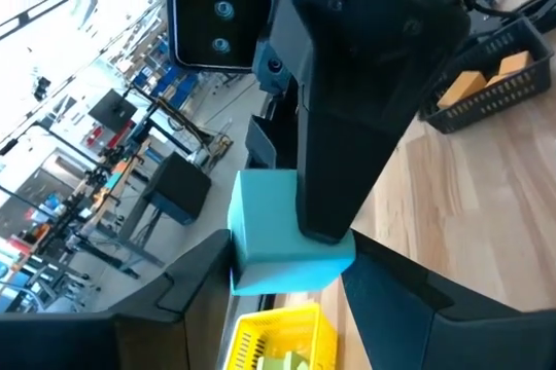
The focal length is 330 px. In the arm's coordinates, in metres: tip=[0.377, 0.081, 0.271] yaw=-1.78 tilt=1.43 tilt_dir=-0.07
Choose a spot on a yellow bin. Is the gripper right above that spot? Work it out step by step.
Yellow bin: pixel (275, 332)
Where the gripper would land: (289, 245)
Gap right in the image ≈ -0.245 m
Gap up in the image ≈ 0.224 m, after correcting for the viewing angle (in raw pixels, the point is below the landing spot)
Image right, in the arm's axes = (cos(yaw), sin(yaw)) = (cos(-1.78), sin(-1.78)) = (-0.208, -0.978)
Image up, in the arm's axes = (-sin(yaw), cos(yaw)) = (0.978, -0.208)
Move = gap right × image right + gap up × image up = -0.245 × (-0.208, -0.978) + 0.224 × (0.978, -0.208) = (0.270, 0.193) m
New position = tip + move = (0.377, 0.081) + (0.270, 0.193) = (0.647, 0.274) m
Distance to move = √(0.270² + 0.193²) = 0.332 m
Lined up (within 0.02 m)? 0.332 ≥ 0.02, so no
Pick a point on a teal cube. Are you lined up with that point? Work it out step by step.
Teal cube: pixel (289, 263)
Where the gripper would land: (289, 245)
Gap right in the image ≈ 0.007 m
Gap up in the image ≈ -0.020 m
Image right, in the arm's axes = (cos(yaw), sin(yaw)) = (cos(-1.78), sin(-1.78)) = (-0.208, -0.978)
Image up, in the arm's axes = (-sin(yaw), cos(yaw)) = (0.978, -0.208)
Move = gap right × image right + gap up × image up = 0.007 × (-0.208, -0.978) + (-0.020) × (0.978, -0.208) = (-0.021, -0.003) m
New position = tip + move = (0.377, 0.081) + (-0.021, -0.003) = (0.356, 0.078) m
Distance to move = √((-0.021)² + (-0.003)²) = 0.021 m
Lined up (within 0.02 m)? 0.021 ≥ 0.02, so no
